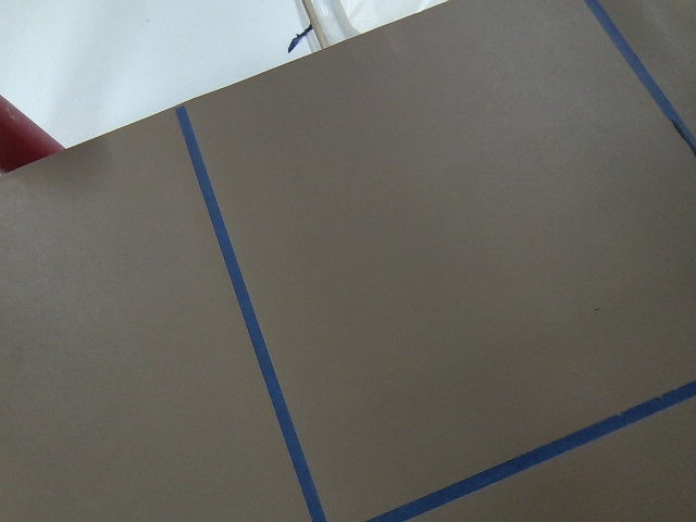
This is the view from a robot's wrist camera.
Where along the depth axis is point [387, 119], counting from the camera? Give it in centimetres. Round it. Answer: 47 cm
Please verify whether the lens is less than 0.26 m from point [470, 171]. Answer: no
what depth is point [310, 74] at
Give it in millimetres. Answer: 487 mm
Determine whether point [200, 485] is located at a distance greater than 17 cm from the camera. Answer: yes
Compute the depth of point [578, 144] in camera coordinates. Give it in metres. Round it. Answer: 0.44 m
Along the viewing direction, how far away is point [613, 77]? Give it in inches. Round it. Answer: 18 in
